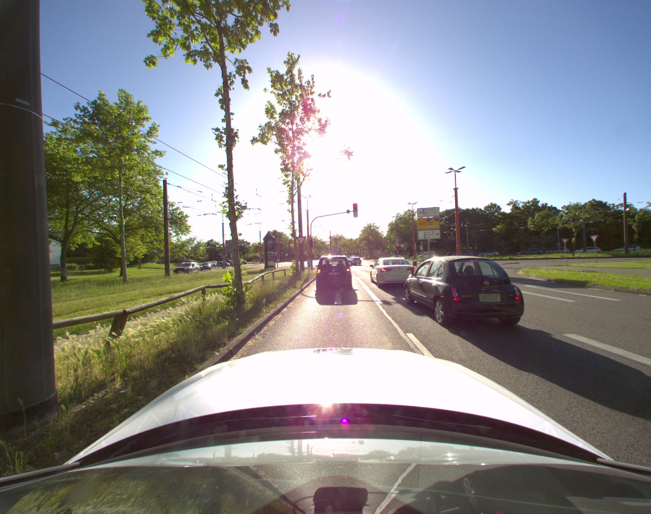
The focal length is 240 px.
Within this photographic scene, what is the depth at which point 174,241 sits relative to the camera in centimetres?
3501

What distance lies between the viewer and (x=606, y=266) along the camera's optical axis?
68.1 ft

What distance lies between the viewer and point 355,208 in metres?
20.0

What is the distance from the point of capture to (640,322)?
5221mm

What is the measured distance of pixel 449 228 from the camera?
68.9 m

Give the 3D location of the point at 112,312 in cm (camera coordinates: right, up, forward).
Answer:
(-322, -83, 362)

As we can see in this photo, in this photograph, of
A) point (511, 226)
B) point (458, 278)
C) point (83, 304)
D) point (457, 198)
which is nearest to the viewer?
point (458, 278)

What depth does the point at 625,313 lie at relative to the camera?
5908 millimetres

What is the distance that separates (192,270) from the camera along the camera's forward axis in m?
24.7

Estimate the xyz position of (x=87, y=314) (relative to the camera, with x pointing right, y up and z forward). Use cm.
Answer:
(-665, -160, 668)

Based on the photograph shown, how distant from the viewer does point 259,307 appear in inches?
260

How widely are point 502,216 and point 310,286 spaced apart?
236 feet

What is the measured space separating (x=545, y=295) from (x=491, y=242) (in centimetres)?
6756

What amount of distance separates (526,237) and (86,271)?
295 feet

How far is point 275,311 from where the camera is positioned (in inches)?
256

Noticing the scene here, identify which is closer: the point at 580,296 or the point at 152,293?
the point at 580,296

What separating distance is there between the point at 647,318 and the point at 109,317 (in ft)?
34.9

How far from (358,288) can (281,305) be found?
210 inches

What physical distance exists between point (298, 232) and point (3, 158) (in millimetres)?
13987

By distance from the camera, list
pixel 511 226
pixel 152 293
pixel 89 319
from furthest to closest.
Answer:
pixel 511 226 → pixel 152 293 → pixel 89 319

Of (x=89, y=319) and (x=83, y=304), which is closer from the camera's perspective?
(x=89, y=319)

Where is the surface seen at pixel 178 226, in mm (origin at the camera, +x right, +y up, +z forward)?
(-20364, 3829, 32686)
